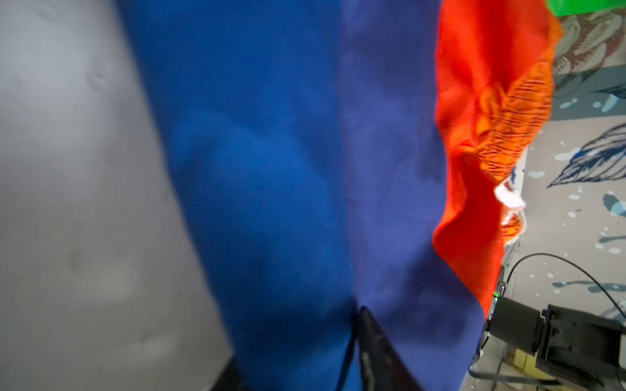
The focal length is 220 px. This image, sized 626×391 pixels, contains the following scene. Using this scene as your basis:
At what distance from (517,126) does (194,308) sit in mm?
228

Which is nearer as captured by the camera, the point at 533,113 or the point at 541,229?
the point at 533,113

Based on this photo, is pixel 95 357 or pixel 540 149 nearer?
pixel 95 357

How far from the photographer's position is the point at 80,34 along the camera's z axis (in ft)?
0.160

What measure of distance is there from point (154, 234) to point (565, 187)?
2.438 feet

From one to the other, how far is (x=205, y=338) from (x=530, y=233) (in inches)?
30.05

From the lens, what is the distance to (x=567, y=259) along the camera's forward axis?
20.39 inches

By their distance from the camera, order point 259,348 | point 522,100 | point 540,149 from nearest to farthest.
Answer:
point 259,348, point 522,100, point 540,149

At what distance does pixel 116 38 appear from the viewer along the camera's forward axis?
0.171ft

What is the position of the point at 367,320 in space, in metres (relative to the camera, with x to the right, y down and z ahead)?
(0.020, 0.044, 0.080)

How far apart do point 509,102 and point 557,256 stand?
0.619 metres

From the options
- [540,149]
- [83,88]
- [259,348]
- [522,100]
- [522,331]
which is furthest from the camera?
[540,149]

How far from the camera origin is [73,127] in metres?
0.051

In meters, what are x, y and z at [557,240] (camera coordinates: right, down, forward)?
(0.585, 0.111, 0.521)

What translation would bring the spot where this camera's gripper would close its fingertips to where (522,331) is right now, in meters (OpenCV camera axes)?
(0.310, 0.142, 0.228)

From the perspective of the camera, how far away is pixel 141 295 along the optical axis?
0.066 meters

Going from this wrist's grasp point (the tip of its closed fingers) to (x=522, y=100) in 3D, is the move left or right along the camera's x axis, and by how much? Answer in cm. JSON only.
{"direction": "right", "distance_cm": 15.2}

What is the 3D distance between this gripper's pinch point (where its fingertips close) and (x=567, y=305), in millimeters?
797

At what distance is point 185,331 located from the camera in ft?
0.247

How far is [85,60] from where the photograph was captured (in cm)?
5.0

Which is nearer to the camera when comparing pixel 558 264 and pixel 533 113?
pixel 533 113

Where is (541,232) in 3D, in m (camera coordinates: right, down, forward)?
(0.566, 0.095, 0.541)

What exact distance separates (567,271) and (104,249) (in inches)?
32.62

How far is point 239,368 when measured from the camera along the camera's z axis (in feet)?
0.197

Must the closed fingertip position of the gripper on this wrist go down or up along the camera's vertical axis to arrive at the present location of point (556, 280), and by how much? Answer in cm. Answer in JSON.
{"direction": "down", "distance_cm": 15.6}

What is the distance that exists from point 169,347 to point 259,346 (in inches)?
1.18

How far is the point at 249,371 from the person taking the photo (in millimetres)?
61
